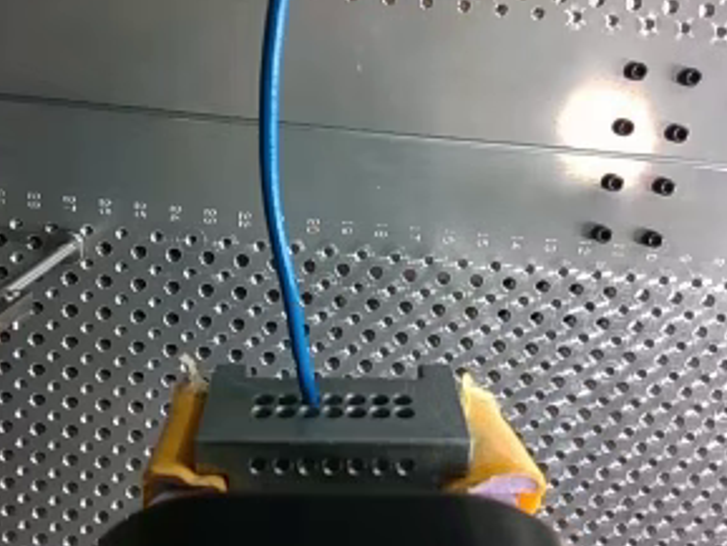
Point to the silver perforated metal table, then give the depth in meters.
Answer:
(604, 396), 0.480 meters

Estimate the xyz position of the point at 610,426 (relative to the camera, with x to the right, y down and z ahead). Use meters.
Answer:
(0.156, 0.097, 0.486)

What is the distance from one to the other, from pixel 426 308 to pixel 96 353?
202 mm

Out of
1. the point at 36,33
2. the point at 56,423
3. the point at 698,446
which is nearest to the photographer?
the point at 36,33

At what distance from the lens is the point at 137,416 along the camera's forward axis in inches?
18.28

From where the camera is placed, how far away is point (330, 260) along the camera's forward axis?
0.446m

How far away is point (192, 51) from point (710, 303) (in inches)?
13.23

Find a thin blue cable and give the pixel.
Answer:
(275,195)

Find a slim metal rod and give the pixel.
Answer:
[46, 262]

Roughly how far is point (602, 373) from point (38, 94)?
0.368 m

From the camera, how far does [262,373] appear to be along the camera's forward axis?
46.3 cm

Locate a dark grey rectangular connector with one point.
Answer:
[335, 421]

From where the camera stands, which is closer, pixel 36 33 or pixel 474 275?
pixel 36 33

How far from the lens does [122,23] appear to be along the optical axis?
40.4 centimetres

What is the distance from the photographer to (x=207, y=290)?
0.451m

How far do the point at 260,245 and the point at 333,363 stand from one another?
0.086 m

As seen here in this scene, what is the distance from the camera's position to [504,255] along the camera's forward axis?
1.481 feet

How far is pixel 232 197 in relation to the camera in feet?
1.419

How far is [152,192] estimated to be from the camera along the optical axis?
429 mm

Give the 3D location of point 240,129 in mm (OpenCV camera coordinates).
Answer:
(-69, -80, 423)

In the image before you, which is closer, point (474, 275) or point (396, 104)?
point (396, 104)
